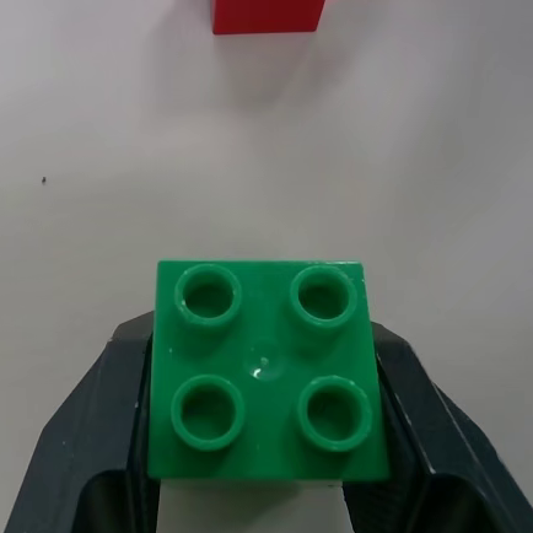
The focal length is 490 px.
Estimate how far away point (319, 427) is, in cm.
6.9
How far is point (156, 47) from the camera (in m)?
0.144
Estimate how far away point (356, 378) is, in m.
0.071
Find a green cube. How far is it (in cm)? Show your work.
Position in the image: (267, 369)
Endpoints: (151, 368), (376, 372)
Size in pixels = sqrt((376 - 151)**2 + (372 - 368)**2) = 225 px
Physical size ~ 3.3 cm
Distance = focal length * physical size / size in pixels = 490 * 3.3 / 225 = 7.2 cm
